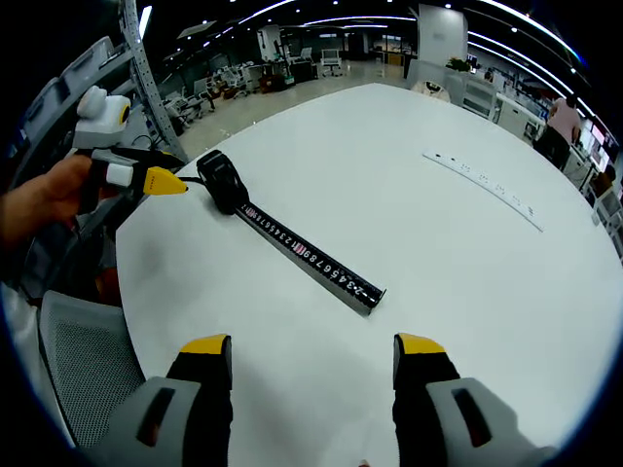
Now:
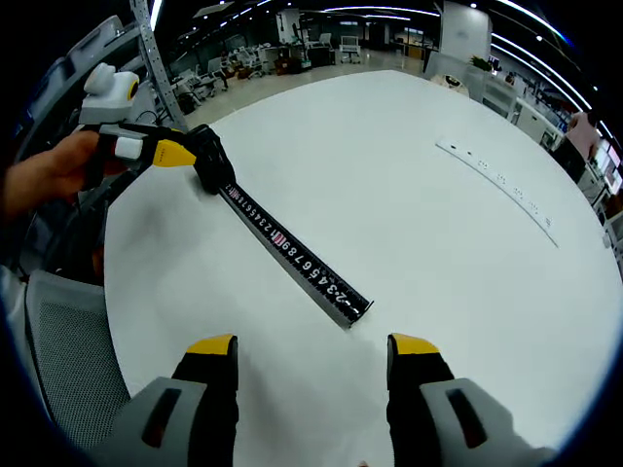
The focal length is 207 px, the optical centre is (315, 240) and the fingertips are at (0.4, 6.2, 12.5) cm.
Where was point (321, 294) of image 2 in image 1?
[343, 289]
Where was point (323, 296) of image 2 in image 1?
[344, 291]
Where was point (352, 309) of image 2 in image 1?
[369, 298]
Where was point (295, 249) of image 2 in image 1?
[315, 256]
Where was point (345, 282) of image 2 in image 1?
[360, 278]
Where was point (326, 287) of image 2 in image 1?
[346, 284]
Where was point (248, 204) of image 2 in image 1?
[267, 222]
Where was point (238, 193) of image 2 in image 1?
[255, 212]
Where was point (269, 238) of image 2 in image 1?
[291, 249]
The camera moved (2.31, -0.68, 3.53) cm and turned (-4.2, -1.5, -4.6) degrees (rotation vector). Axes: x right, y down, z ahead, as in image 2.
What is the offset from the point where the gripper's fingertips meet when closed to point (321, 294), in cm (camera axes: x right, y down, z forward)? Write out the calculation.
In image 1: (343, 289)
Lens distortion: small
Corrected for the turn = (343, 289) rotated by (4.2, 1.5, 4.6) degrees = (345, 276)
Disparity in x = 345 - 321 = 24 px
Pixels from centre = 345 - 315 = 30 px
Depth = (focal length * move right - pixels from centre * move ahead) / disparity = (207 * 2.31 - 30 * 3.53) / 24 = (478.17 - 105.9) / 24 = 372.27 / 24 = 15.5 cm
Right of the camera: about 0.5 cm
Down from the camera: about 4.2 cm
From the fingertips = (right, down, depth) - fingertips = (0.5, 4.2, 15.5) - (0.4, 6.2, 12.5) = (0.1, -2.0, 3.0) cm
Between the fingers? no
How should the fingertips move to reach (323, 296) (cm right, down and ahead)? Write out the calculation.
In image 1: (344, 291)
Lens distortion: small
Corrected for the turn = (344, 291) rotated by (4.2, 1.5, 4.6) degrees = (346, 278)
Disparity in x = 346 - 323 = 23 px
Pixels from centre = 346 - 315 = 31 px
Depth = (focal length * move right - pixels from centre * move ahead) / disparity = (207 * 2.31 - 31 * 3.53) / 23 = (478.17 - 109.43) / 23 = 368.74 / 23 = 16.0 cm
Right of the camera: about 0.6 cm
Down from the camera: about 4.5 cm
From the fingertips = (right, down, depth) - fingertips = (0.6, 4.5, 16.0) - (0.4, 6.2, 12.5) = (0.2, -1.7, 3.5) cm
Between the fingers? no
